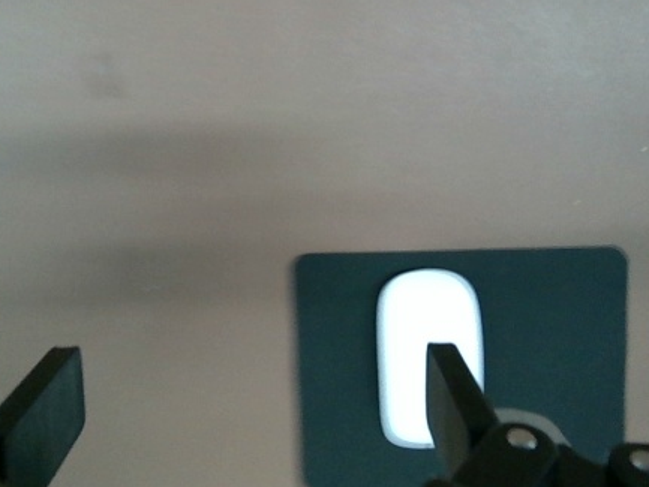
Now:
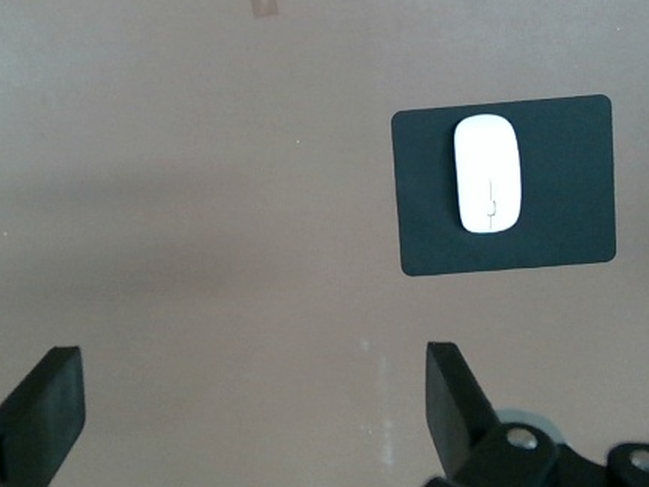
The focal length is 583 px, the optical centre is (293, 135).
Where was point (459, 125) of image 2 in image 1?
[391, 283]
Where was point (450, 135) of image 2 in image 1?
[377, 297]
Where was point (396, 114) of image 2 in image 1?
[301, 258]
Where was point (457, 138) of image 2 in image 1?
[387, 303]
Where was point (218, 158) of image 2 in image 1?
[33, 302]
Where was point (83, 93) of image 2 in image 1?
out of view
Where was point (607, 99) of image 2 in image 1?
[622, 255]
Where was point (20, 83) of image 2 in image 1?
out of view
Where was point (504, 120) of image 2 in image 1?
[460, 279]
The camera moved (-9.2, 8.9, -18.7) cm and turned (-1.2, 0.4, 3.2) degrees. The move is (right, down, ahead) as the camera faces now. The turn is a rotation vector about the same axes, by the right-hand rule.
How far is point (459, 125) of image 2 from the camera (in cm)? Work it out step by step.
Match in image 1: (391, 283)
Lens distortion: small
Without the rotation = (391, 283) rotated by (1.2, -0.4, -3.2) degrees = (394, 264)
Disparity in y = 264 - 125 = 139 px
Pixels from centre = 264 - 135 = 129 px
Depth = (focal length * move down - pixels from centre * move ahead) / disparity = (583 * 8.9 - 129 * (-18.7)) / 139 = (5188.7 - (-2412.3)) / 139 = 7601 / 139 = 54.7 cm
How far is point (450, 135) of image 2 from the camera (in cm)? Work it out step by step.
Match in image 1: (377, 297)
Lens distortion: small
Without the rotation = (377, 297) rotated by (1.2, -0.4, -3.2) degrees = (381, 279)
Disparity in y = 279 - 135 = 144 px
Pixels from centre = 279 - 135 = 144 px
Depth = (focal length * move down - pixels from centre * move ahead) / disparity = (583 * 8.9 - 144 * (-18.7)) / 144 = (5188.7 - (-2692.8)) / 144 = 7881.5 / 144 = 54.7 cm
